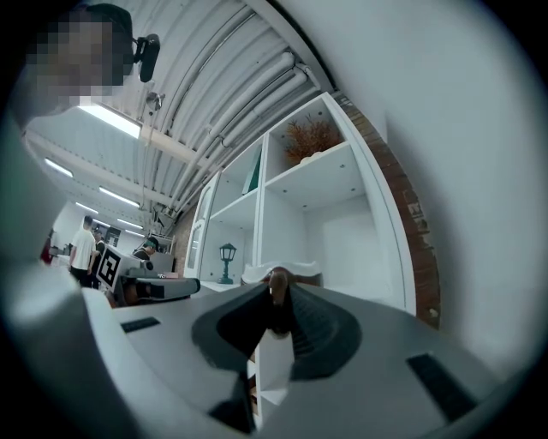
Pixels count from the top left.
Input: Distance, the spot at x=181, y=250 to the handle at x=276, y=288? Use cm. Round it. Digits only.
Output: 285
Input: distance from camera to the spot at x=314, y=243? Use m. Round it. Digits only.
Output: 0.48
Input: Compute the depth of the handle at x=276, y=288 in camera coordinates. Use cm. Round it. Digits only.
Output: 11
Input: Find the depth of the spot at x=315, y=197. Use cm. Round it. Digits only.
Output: 44
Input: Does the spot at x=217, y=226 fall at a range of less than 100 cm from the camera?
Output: Yep
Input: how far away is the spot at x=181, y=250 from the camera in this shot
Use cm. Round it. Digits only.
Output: 217
